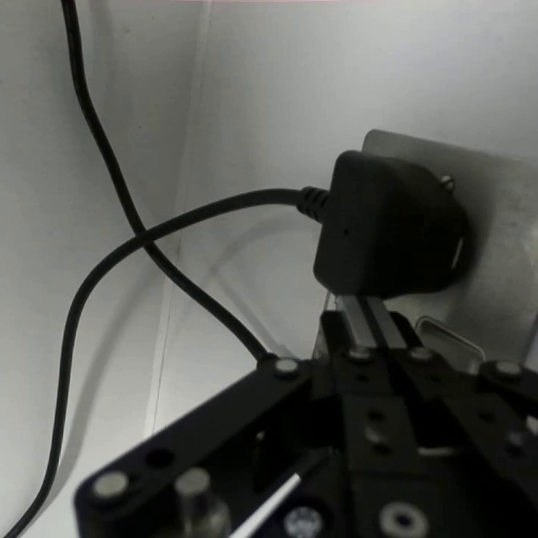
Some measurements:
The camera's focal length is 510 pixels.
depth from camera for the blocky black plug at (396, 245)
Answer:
159 millimeters or so.
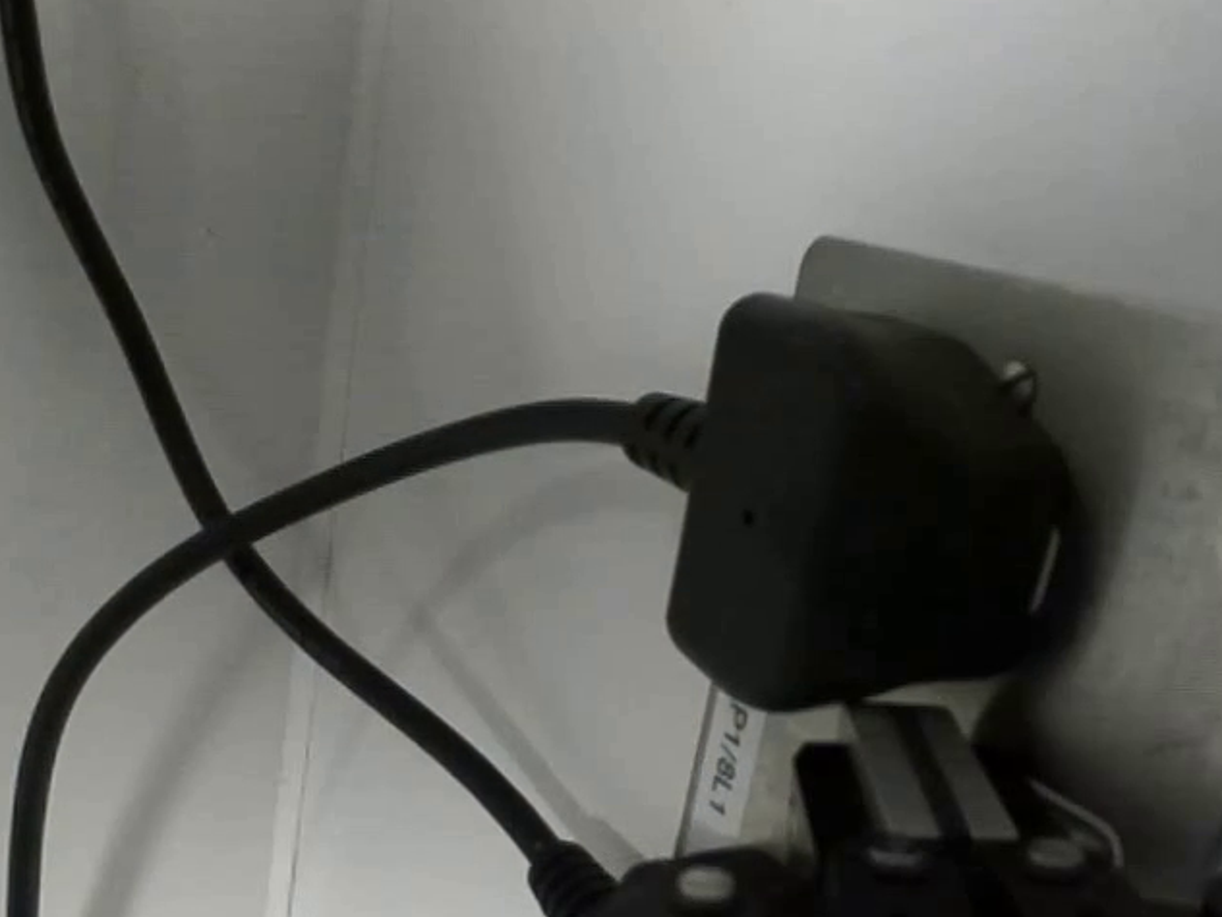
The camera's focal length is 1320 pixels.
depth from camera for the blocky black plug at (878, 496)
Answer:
149 millimeters or so.
